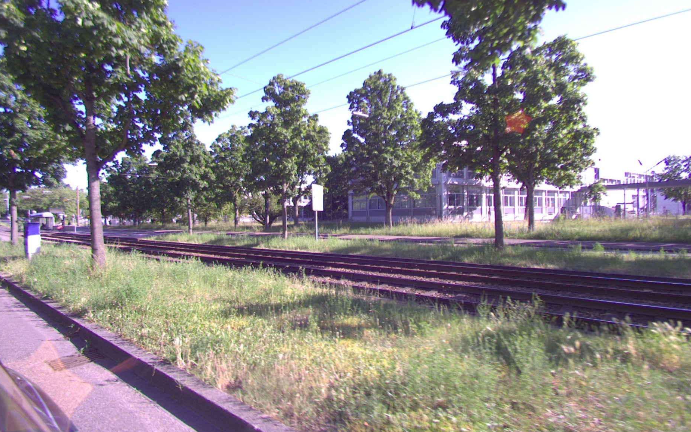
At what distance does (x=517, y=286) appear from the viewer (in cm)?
891

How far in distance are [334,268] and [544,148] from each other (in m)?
18.5

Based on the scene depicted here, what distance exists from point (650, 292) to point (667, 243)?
591 inches

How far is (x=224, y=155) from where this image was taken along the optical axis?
45.4m

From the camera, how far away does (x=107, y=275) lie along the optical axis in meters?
8.09

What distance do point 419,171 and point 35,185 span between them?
1011 inches

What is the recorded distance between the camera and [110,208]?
7622 centimetres

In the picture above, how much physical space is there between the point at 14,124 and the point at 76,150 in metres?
10.8

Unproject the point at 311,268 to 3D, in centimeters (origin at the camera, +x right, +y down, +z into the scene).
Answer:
(-113, 171, 1234)

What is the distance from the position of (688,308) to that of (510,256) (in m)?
6.37

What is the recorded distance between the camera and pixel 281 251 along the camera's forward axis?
60.6ft

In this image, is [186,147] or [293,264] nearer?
[293,264]

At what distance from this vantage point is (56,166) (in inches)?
693

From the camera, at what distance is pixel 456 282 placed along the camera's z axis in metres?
9.47

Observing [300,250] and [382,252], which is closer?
[382,252]

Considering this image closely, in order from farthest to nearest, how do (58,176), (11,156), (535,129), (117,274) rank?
(58,176) > (11,156) > (535,129) > (117,274)

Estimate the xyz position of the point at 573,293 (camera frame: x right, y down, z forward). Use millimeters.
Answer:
(4699, 1552, 7779)

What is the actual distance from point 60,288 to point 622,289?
40.0 feet

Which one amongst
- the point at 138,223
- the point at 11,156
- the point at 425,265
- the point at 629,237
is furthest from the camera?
the point at 138,223

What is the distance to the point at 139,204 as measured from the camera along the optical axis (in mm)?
61455

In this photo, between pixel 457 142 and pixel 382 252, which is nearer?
pixel 457 142

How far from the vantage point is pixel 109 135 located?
29.5ft

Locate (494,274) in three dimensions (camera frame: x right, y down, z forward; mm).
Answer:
(4350, 1653, 10969)
